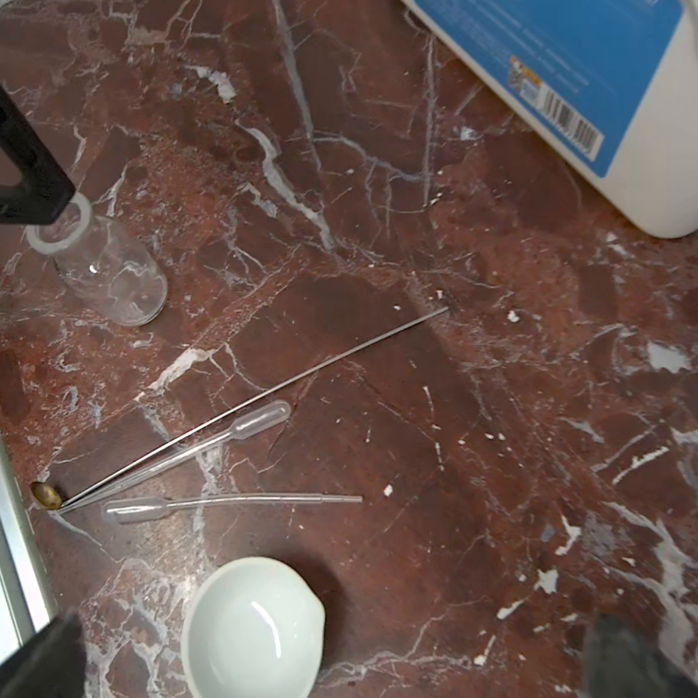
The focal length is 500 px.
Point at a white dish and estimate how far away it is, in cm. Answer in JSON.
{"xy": [251, 641], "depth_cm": 23.7}
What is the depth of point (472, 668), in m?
0.23
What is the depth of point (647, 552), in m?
0.23
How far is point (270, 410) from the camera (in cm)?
27.5
